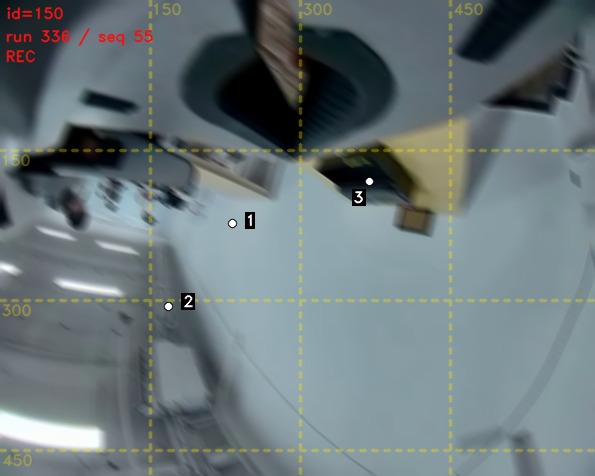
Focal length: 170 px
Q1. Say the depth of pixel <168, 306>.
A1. about 2.453 m

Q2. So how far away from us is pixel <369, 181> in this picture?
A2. about 0.546 m

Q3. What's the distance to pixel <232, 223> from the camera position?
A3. about 2.046 m

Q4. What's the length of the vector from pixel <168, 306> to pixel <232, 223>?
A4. about 1.973 m

